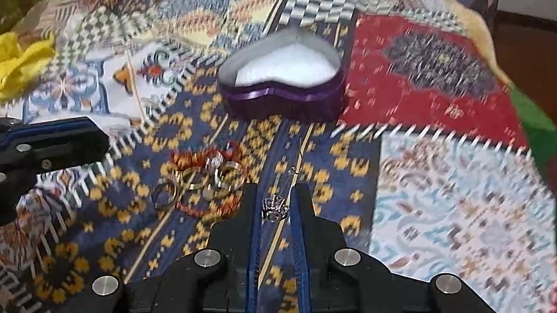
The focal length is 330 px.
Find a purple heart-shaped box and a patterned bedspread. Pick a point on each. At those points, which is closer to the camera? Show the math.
Purple heart-shaped box: pixel (305, 92), depth ~ 22.5 cm
Patterned bedspread: pixel (440, 168), depth ~ 17.8 cm
Compare the depths: 17.8 < 22.5
Closer to the camera: patterned bedspread
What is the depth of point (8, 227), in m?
0.167
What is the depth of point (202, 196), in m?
0.204
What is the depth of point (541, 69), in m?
1.170
